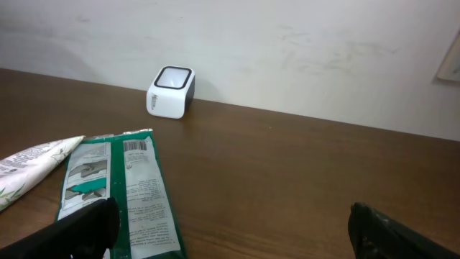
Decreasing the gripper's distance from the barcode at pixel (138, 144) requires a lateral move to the left.
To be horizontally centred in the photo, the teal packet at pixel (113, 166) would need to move right.
